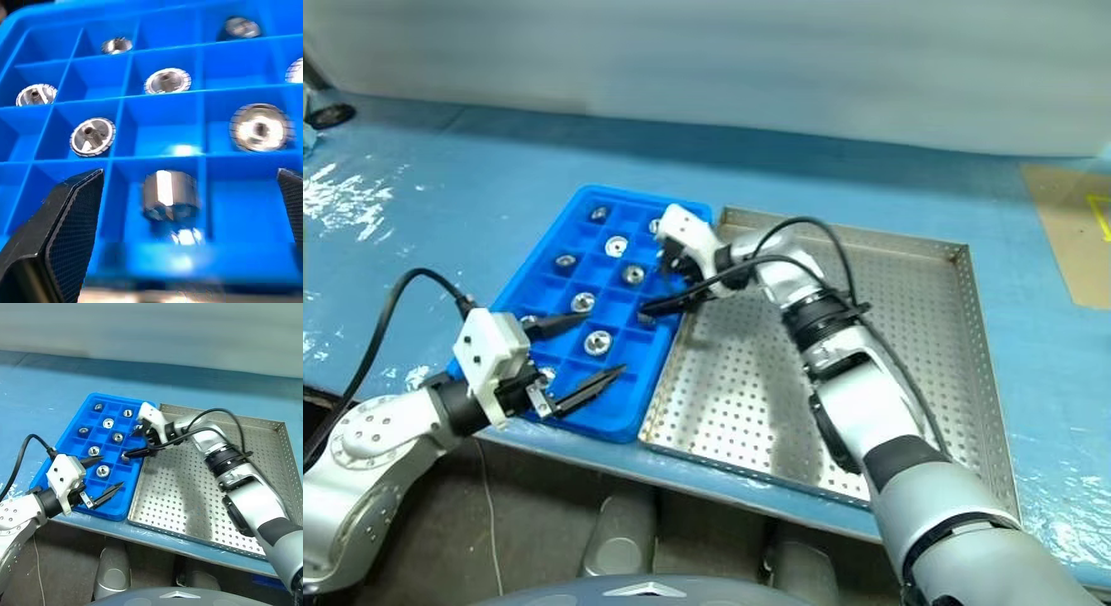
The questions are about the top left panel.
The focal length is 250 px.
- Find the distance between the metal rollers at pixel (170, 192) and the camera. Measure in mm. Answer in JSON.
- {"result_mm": 133}
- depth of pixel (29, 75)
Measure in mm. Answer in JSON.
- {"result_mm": 224}
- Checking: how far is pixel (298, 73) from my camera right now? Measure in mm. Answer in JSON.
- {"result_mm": 168}
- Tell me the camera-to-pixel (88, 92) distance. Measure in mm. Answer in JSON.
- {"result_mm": 229}
